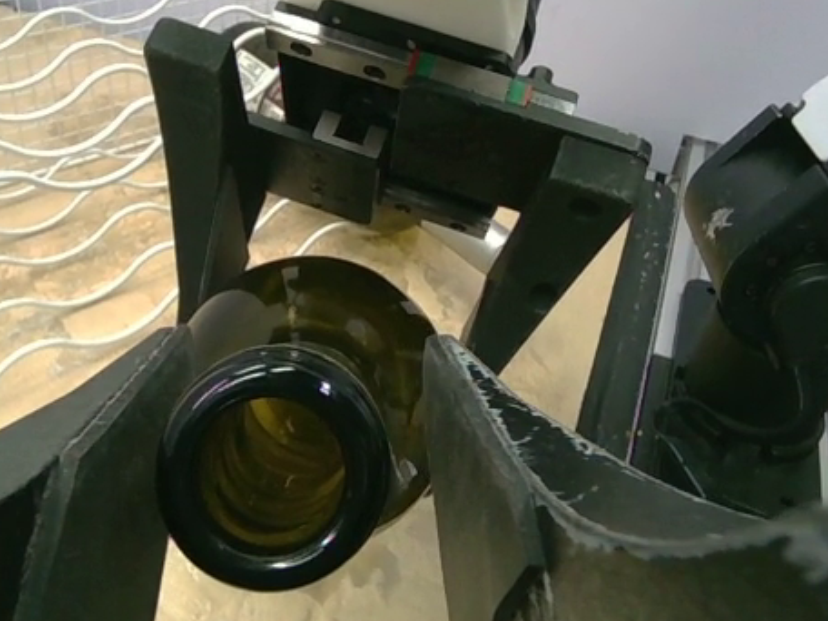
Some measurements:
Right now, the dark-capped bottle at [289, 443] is 2.5 cm from the gripper tips.
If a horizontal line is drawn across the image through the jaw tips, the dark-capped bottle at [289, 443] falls below it.
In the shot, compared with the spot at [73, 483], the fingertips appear higher.
